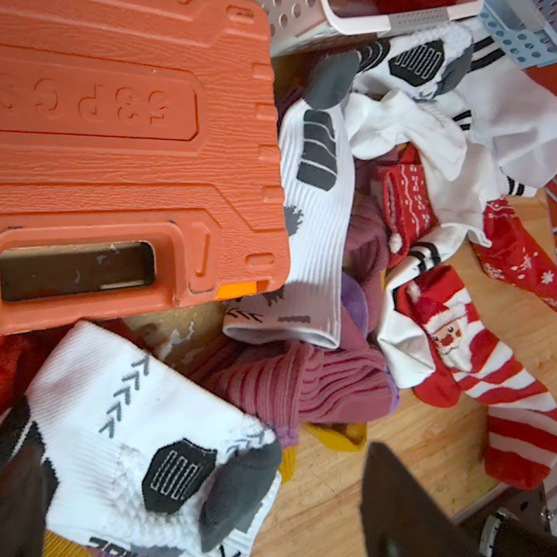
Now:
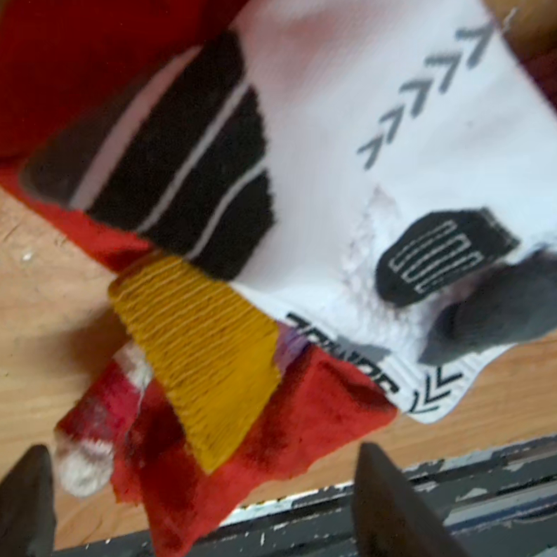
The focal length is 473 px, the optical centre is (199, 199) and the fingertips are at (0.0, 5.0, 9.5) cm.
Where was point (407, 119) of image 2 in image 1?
[124, 406]
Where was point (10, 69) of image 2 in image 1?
out of view
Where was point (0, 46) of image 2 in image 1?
out of view
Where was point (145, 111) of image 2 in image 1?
out of view
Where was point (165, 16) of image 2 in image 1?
out of view
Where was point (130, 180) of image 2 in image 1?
out of view
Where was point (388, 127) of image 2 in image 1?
[114, 414]
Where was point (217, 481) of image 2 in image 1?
out of view
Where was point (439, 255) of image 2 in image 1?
[175, 472]
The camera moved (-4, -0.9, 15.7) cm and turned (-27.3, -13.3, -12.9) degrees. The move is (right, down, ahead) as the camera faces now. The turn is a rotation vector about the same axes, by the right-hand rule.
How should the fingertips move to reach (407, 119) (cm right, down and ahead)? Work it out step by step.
Match in image 1: (124, 406)
Lens distortion: small
With the camera's turn undone = (124, 406) rotated by (27.3, 13.3, 12.9) degrees = (221, 161)
Disparity in x = 221 − 407 = -186 px
Pixels from centre = 221 − 199 = 22 px
Depth = (focal length × move right − pixels from centre × move ahead) / disparity = (473 × (-4) − 22 × 15.7) / (-186) = (-1892 − 345.4) / (-186) = -2237.4 / (-186) = 12.0 cm
Right of the camera = (x − centre x) × depth / focal length = (407 − 199) × 12.0 / 473 = 5.3 cm
Down from the camera = (y − centre y) × depth / focal length = (119 − 199) × 12.0 / 473 = -2.0 cm
From the fingertips = (right, down, depth) − fingertips = (5.3, -2.0, 12.0) − (0.0, 5.0, 9.5) = (5.3, -7.0, 2.5) cm
Would closing now pinch that exact spot? no
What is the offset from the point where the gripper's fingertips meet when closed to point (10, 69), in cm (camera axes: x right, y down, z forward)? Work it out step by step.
Match in image 1: out of view, so can't triangulate
Depth ≈ 11.2 cm
Right of the camera ≈ -4.5 cm
Down from the camera ≈ -2.9 cm
From the fingertips = (right, down, depth) − fingertips = (-4.5, -2.9, 11.2) − (0.0, 5.0, 9.5) = (-4.5, -7.9, 1.7) cm
Would closing now pinch that exact spot? no
